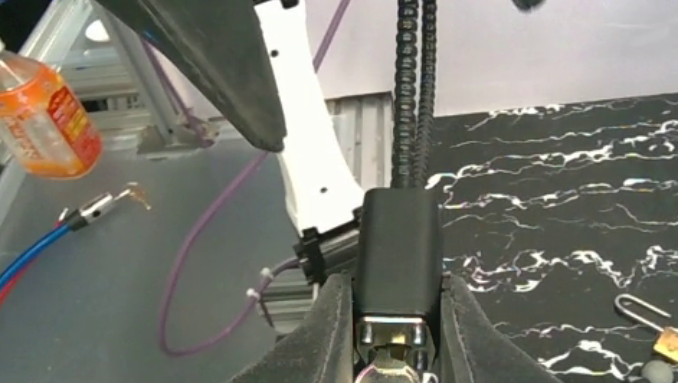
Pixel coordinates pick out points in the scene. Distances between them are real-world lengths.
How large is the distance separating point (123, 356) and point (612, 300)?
1.666 ft

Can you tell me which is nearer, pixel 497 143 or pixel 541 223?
pixel 541 223

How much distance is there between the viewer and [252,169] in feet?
2.70

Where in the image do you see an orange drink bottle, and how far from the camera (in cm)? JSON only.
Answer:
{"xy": [35, 115], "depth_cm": 78.5}

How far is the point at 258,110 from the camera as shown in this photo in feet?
0.66

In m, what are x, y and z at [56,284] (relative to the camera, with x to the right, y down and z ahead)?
(-0.323, 0.108, 0.757)

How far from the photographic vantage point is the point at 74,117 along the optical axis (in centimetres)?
83.3

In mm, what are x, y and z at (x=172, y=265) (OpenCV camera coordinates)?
(-190, 86, 744)

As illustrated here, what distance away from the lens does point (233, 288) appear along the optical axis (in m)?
0.70

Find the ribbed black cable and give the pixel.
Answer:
(406, 42)

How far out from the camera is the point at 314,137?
0.51 meters

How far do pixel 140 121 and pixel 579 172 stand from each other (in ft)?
2.02

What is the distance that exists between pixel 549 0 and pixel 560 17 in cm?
3.0

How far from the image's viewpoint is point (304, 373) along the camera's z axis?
8.7cm

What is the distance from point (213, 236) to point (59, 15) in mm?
604

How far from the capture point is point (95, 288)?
0.74 meters

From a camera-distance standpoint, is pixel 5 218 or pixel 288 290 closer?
pixel 288 290

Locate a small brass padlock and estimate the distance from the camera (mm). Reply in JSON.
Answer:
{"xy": [668, 344], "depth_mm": 551}

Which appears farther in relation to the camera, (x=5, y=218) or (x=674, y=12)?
(x=5, y=218)

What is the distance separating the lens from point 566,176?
0.72 meters
